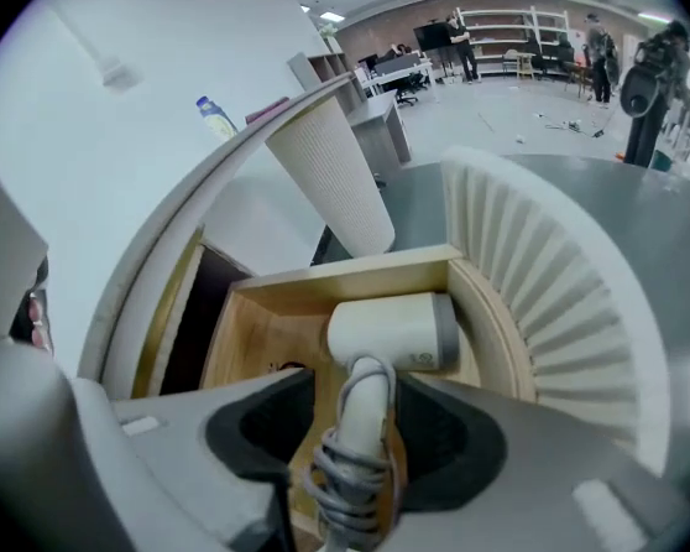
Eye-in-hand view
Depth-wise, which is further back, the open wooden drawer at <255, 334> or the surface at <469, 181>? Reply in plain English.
The open wooden drawer at <255, 334> is further.

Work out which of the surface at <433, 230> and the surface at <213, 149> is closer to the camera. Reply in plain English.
Looks like the surface at <213, 149>.

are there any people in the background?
yep, a few people

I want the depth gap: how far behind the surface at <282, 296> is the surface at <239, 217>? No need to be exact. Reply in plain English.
The surface at <239, 217> sits 0.56 meters further back.

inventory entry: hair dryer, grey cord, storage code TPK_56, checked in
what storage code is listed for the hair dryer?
the storage code listed is TPK_56.

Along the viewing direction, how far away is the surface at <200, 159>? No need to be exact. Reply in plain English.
It's 0.54 meters away.

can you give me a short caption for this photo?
a gripper reaches toward a white appliance with a wrapped cord in a wooden compartment.

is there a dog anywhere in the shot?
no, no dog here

